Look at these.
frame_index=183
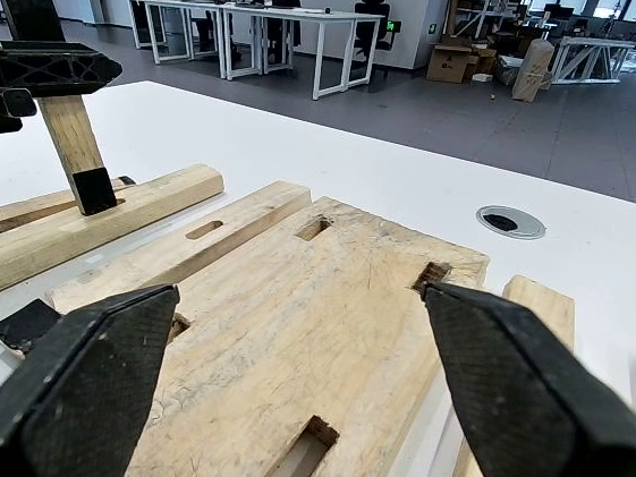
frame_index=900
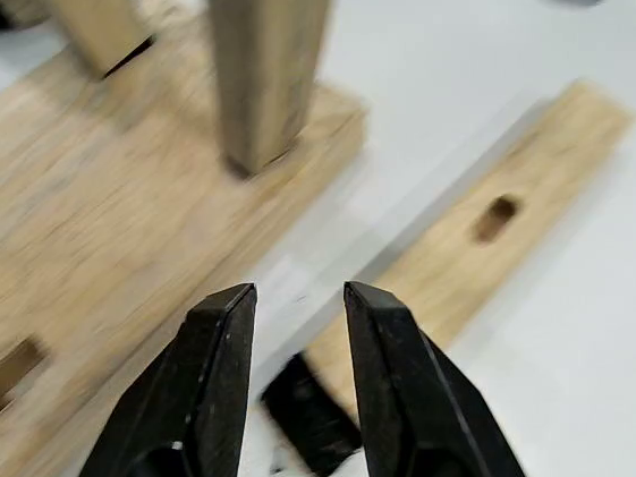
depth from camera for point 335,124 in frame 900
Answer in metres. ~0.168 m
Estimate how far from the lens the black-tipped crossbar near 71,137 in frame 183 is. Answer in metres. ~0.232 m
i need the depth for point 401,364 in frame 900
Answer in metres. ~0.062 m
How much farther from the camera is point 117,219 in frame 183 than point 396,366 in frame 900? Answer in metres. 0.199 m
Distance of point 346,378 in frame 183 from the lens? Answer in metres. ~0.151 m
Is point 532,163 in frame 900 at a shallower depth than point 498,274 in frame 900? No
